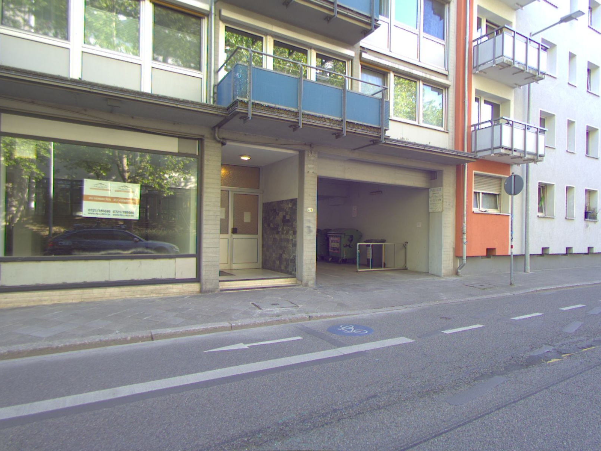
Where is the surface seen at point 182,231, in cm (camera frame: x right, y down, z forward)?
(-289, 13, 911)

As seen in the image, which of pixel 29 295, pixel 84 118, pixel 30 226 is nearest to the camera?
pixel 29 295

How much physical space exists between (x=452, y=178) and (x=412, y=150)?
8.82ft

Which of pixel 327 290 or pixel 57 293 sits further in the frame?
pixel 327 290

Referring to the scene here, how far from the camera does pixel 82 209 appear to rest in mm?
7128

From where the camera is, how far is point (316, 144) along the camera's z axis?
968 cm

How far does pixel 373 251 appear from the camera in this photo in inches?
560

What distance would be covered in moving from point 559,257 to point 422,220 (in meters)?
7.74

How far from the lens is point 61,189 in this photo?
16.9 m

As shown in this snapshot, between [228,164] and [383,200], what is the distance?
6531 millimetres

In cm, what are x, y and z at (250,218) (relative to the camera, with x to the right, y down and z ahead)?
(-157, -22, 1154)

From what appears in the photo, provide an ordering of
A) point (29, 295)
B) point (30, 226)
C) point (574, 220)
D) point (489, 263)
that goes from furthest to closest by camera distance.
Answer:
point (574, 220), point (489, 263), point (30, 226), point (29, 295)

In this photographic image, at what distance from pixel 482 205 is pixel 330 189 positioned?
603 cm

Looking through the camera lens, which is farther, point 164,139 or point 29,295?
point 164,139

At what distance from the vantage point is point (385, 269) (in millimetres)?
12631

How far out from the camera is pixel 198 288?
8173mm

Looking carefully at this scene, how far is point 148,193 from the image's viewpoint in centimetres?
1527

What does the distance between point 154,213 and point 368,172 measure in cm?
773

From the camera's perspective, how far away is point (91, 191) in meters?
7.21

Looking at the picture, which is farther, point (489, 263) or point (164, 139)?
point (489, 263)

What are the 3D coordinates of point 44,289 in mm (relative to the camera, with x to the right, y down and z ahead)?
(-4698, 1136, 6792)

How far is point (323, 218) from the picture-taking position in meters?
18.3

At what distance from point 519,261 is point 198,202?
12585 millimetres
